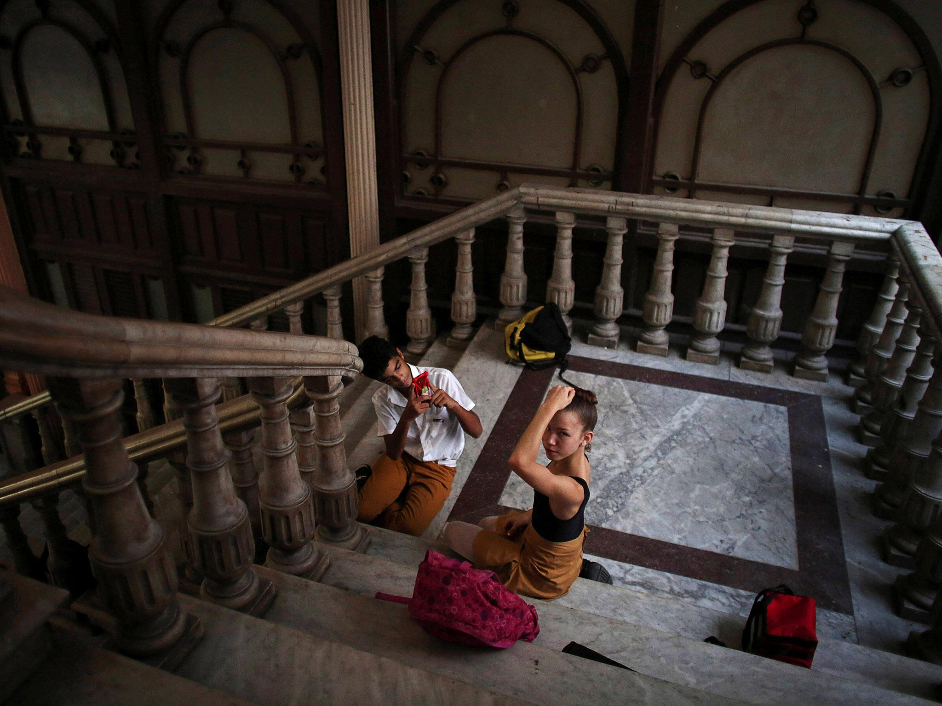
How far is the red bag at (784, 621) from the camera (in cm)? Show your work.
Edge pixels: (745, 624), (817, 643)
Physical size ~ 25.5 cm
Size in pixels = sqrt((817 - 745)**2 + (643 - 624)**2) = 74 px
Focal length ~ 730 px
Depth = focal length * physical size / size in pixels = 730 * 25.5 / 74 = 251.6 cm
